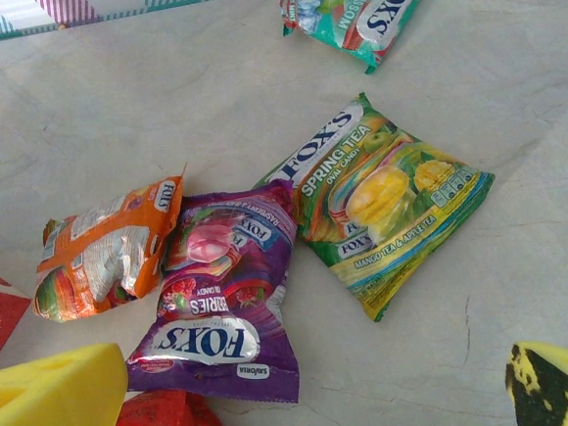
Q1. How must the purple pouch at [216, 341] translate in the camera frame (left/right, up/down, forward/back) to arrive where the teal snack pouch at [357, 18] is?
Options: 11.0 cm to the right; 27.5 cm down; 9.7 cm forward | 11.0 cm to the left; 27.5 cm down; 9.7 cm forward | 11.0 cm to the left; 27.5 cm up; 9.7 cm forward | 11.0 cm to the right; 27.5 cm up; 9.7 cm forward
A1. 11.0 cm to the right; 27.5 cm up; 9.7 cm forward

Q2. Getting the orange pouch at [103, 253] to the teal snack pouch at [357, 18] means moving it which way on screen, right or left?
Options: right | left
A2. right

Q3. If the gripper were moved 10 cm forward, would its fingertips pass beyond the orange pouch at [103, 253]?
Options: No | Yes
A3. No

